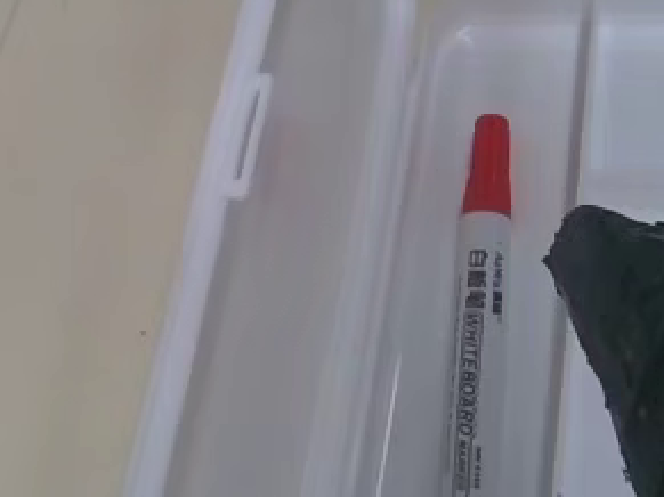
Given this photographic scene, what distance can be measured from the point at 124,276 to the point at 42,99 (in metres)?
0.09

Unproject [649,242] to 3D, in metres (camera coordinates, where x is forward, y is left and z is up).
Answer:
(0.093, -0.029, 0.001)

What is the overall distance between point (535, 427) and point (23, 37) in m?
0.24

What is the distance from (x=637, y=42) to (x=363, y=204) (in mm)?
96

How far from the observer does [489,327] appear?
258mm

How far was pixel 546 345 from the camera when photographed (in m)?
0.26

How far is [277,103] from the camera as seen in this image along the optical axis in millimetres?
203

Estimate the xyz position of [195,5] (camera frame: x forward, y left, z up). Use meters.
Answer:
(0.332, 0.051, 0.091)

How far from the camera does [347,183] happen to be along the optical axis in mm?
260

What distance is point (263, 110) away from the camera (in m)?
0.17

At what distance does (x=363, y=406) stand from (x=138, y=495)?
105 mm

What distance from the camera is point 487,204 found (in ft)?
0.87

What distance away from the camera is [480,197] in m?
0.27

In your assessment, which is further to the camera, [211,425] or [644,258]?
[211,425]

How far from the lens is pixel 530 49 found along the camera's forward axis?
0.29 meters

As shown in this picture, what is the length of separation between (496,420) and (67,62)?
204mm

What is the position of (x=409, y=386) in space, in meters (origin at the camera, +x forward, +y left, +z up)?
(0.260, -0.020, -0.038)

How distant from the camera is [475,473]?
0.815 ft

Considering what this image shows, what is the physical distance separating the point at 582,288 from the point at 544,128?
0.18 metres
